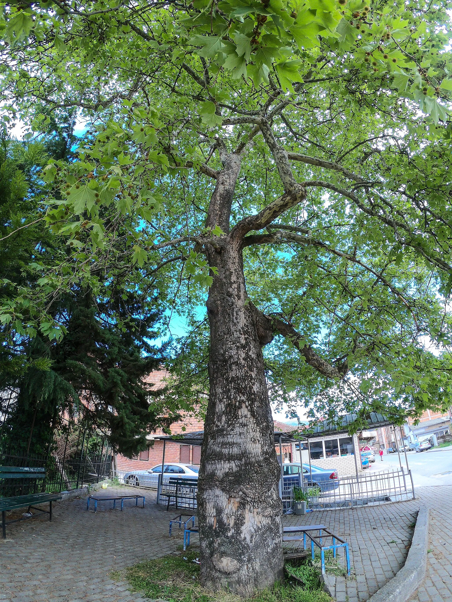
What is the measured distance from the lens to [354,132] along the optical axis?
26.4 feet

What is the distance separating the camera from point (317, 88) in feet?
28.4

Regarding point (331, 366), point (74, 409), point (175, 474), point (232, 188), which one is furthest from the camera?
point (175, 474)

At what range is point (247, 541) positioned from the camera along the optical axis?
4809 mm

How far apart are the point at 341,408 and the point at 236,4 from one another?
10082 millimetres

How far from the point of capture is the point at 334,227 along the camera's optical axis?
10797 mm

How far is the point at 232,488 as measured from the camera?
505 cm

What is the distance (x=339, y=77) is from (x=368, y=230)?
2.48 meters

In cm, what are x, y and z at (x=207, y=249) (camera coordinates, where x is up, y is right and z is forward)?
(96, -34, 723)

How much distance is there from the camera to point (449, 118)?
13.9ft

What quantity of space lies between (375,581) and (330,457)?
70.0 feet

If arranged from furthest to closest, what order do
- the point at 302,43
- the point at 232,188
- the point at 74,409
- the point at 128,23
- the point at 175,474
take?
1. the point at 175,474
2. the point at 74,409
3. the point at 232,188
4. the point at 128,23
5. the point at 302,43

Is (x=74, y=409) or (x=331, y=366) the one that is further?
(x=74, y=409)

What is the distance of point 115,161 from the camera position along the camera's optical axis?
4199 millimetres

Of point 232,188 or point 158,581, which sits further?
point 232,188

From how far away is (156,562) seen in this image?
6.14 metres

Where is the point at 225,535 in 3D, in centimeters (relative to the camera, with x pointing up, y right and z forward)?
(-291, -1, 485)

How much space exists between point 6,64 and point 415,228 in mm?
7528

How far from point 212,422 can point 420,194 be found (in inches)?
172

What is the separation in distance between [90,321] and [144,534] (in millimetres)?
5239

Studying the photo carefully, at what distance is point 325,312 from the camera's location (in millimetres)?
10219

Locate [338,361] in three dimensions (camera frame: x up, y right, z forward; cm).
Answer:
(-113, 209, 731)

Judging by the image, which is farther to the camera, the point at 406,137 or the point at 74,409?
the point at 74,409
